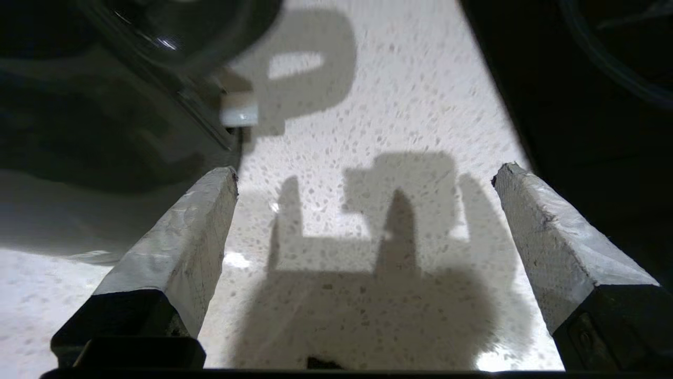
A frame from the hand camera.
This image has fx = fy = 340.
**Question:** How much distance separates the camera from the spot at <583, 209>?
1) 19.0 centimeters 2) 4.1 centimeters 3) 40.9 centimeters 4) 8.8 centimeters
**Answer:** 1

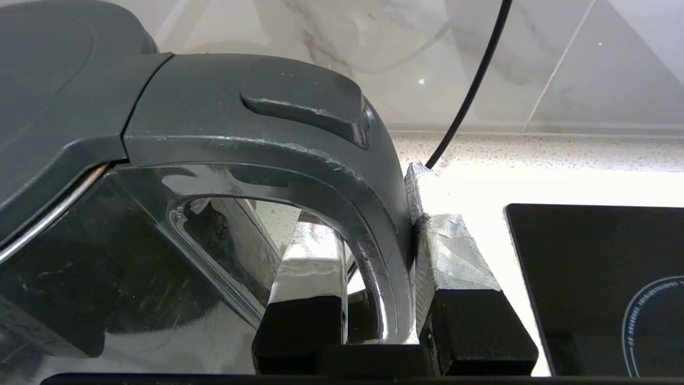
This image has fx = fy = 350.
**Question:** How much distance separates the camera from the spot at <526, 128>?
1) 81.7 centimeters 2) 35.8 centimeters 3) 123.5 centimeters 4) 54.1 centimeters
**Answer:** 2

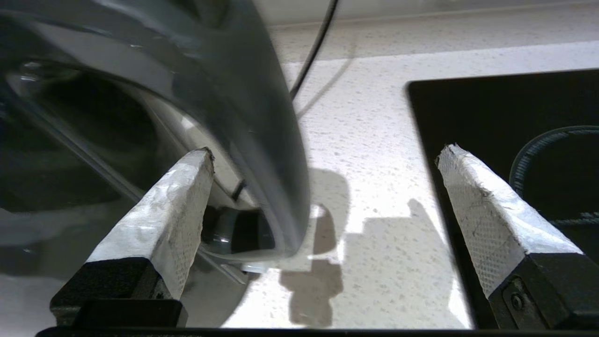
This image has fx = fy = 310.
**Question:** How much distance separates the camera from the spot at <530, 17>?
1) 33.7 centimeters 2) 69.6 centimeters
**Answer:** 1

